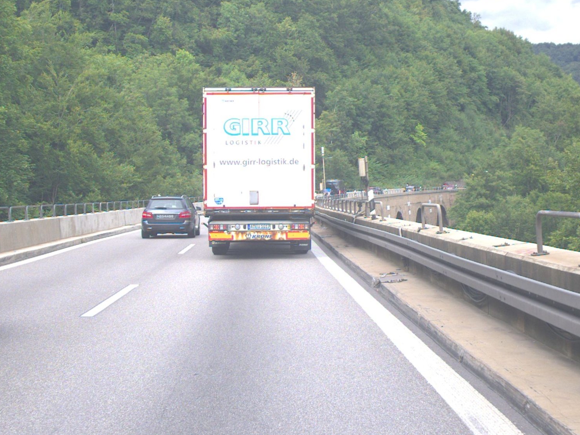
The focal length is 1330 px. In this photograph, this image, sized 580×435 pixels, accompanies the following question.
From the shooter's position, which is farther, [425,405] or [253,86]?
[253,86]

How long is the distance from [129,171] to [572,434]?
235 ft

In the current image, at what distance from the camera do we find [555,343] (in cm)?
1131

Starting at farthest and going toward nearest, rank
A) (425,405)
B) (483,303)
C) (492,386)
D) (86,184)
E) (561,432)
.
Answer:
(86,184) > (483,303) > (492,386) > (425,405) > (561,432)

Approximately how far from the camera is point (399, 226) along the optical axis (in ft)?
89.1

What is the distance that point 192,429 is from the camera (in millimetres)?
8874

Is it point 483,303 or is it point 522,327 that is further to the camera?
point 483,303

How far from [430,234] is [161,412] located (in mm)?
12258

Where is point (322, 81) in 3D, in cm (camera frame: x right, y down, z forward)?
(72, -297, 2941)

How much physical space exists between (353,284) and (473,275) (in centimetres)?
797

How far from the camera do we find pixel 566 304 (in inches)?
394

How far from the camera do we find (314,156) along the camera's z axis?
2956 cm

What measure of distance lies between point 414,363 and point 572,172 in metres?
26.4

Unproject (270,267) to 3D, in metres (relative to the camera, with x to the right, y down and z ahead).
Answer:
(-0.42, 1.07, 28.87)

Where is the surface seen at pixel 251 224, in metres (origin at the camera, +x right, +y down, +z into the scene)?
(-0.96, 0.17, 33.27)

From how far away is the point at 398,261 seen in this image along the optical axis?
1030 inches

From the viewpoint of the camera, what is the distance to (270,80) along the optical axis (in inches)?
1163

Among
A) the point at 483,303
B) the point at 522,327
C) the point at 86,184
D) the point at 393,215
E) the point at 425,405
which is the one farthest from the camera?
the point at 86,184

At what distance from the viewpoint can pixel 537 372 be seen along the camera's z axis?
1036 cm

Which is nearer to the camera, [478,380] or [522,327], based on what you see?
[478,380]

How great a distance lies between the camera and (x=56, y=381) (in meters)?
11.3

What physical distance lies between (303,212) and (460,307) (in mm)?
13483

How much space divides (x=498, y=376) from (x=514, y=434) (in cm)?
184
